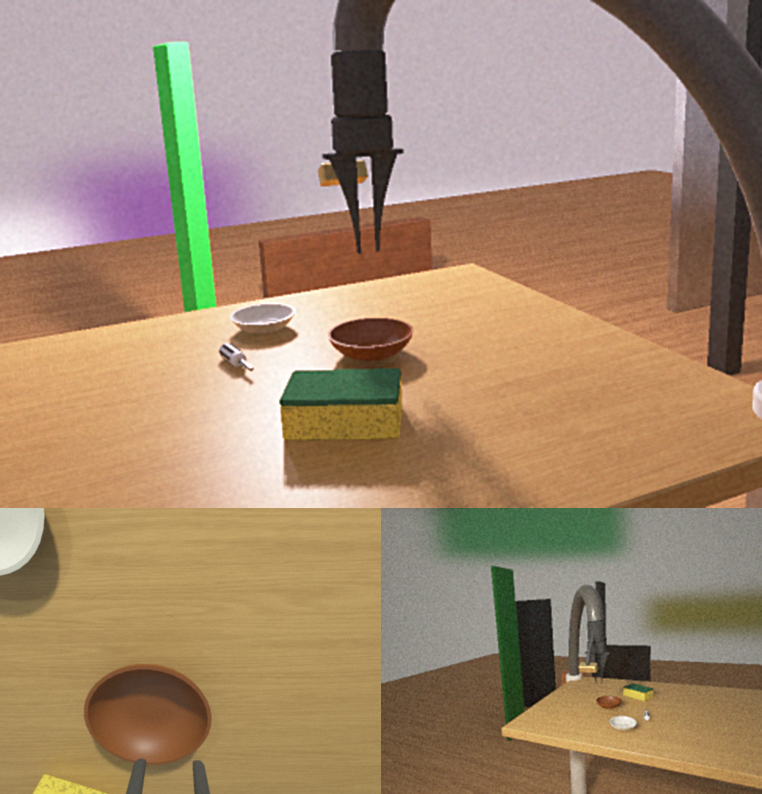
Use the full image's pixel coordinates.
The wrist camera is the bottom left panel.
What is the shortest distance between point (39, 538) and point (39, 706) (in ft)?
0.476

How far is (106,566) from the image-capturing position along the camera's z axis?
16.6 centimetres

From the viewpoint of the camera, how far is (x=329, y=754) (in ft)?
0.818

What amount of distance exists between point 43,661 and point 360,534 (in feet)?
0.791

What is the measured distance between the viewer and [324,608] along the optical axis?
0.606 feet

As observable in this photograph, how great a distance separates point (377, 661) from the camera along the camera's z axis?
0.205 meters

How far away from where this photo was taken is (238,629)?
19.0cm

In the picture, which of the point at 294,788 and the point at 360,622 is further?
the point at 294,788

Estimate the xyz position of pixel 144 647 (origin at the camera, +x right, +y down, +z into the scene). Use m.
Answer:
(-0.036, -0.003, 0.194)

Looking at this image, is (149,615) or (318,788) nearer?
(149,615)

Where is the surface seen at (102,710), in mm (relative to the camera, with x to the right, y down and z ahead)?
(-73, 49, 202)

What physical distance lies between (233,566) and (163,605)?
0.054 meters

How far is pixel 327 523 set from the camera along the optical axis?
0.529ft

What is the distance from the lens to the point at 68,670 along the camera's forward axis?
0.200 metres

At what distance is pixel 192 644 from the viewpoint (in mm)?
194

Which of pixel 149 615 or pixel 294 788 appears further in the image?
pixel 294 788

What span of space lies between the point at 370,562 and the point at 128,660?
18.1 centimetres

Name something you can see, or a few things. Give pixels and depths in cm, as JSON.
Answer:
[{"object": "bowl", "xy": [148, 714], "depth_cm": 21.7}]
